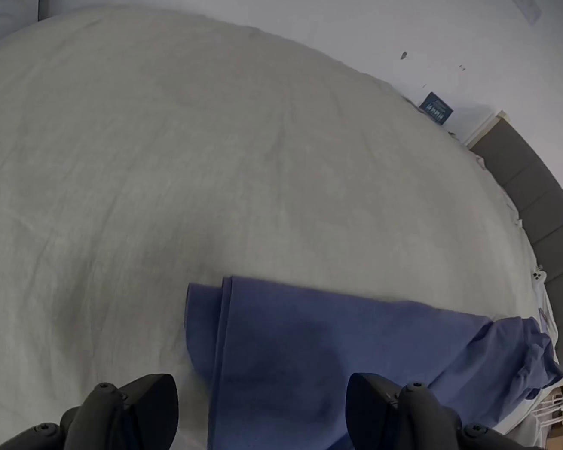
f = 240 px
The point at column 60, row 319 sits 8.2 cm from the camera.
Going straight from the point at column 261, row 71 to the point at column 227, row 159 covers 24.6 cm.
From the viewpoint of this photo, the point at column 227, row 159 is 19.3 cm away.
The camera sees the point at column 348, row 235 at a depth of 20.1 cm.
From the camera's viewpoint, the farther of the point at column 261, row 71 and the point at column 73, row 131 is the point at column 261, row 71.
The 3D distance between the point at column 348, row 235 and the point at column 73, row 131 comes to 25.5 cm.
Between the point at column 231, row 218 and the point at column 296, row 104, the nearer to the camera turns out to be the point at column 231, row 218.
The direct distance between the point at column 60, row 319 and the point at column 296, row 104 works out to 33.6 cm.
